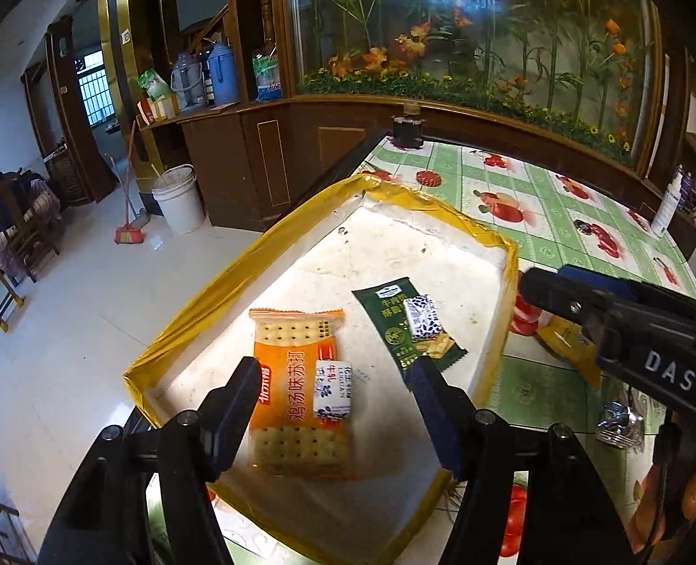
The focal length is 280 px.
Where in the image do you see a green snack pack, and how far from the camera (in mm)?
[396,326], 209 mm

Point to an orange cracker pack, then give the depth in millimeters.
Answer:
(299, 353), 175 millimeters

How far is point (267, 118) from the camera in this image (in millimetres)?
1149

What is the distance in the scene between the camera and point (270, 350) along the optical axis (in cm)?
17.4

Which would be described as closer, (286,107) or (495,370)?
(495,370)

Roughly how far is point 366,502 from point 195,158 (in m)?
1.670

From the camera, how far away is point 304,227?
248 millimetres

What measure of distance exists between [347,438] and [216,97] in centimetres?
160.8

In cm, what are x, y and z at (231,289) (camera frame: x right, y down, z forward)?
(-8.5, 0.5, 19.6)

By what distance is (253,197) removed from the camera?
4.616ft

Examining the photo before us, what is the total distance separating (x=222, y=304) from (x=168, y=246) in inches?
67.33

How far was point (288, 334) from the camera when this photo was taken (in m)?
0.185

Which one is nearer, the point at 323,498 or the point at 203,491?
the point at 203,491

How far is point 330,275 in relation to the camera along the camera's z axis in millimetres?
250

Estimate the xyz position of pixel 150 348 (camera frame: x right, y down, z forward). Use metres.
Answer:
(-0.123, 0.041, 0.143)

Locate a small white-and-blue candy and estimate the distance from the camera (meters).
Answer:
(334,390), 0.145 meters

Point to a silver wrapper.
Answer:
[620,427]

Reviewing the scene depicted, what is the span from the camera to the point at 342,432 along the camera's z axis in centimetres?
14.7

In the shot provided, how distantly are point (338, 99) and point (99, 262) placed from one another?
1.909 meters

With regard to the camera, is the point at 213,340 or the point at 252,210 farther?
the point at 252,210

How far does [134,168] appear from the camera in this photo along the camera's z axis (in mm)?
1569
